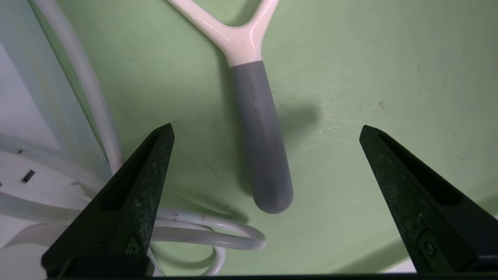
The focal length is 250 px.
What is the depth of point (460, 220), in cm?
7.0
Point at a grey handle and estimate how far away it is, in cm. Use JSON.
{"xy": [265, 150], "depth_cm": 13.2}
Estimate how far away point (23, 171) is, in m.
0.104
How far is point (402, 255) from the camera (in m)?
0.191
